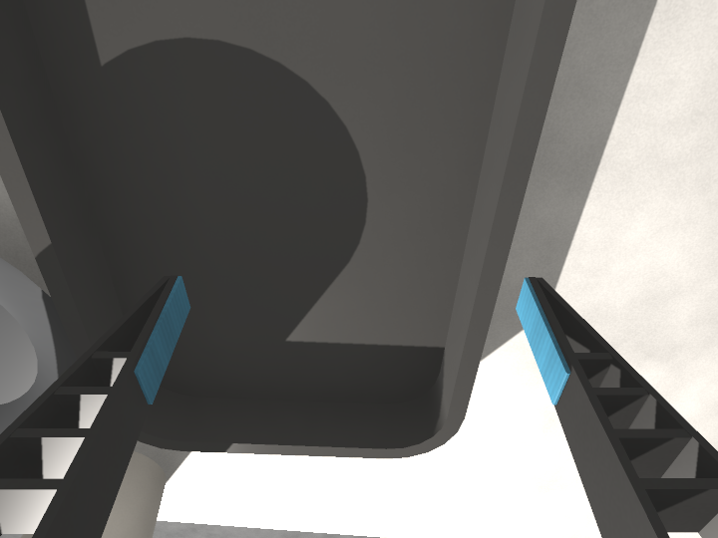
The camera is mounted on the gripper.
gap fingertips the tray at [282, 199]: 6.4 centimetres
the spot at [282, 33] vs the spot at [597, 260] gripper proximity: The spot at [282, 33]
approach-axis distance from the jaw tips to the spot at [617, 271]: 5.7 centimetres
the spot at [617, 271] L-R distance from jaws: Right: 9.8 centimetres
